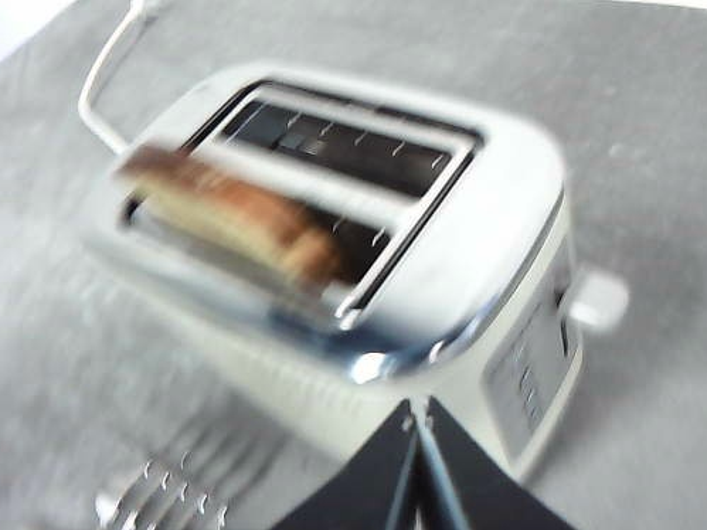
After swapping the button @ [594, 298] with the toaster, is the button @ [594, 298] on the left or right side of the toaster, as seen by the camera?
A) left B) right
A
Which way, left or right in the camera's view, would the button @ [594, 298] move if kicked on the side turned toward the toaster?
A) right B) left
A
